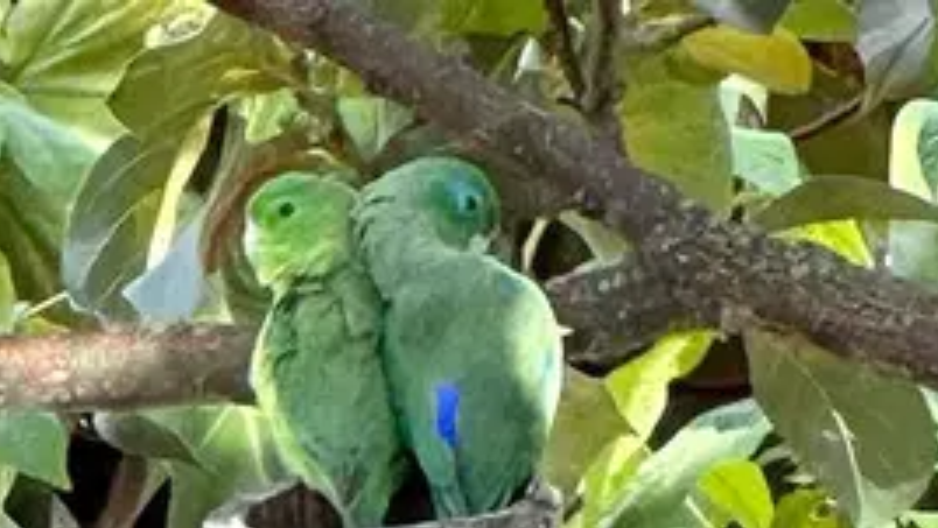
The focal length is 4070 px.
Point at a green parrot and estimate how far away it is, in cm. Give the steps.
Location: (460, 333)
Opposite edges: (418, 162), (498, 508)
Apparent span = sqrt((498 - 418)^2 + (508 - 162)^2) = 355 px
Real span: about 11.4 cm
Depth = focal length * real span / apparent span = 4070 * 11.4 / 355 = 130.7 cm
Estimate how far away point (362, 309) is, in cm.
134.9
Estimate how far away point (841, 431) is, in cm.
163.4
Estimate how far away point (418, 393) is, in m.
1.313
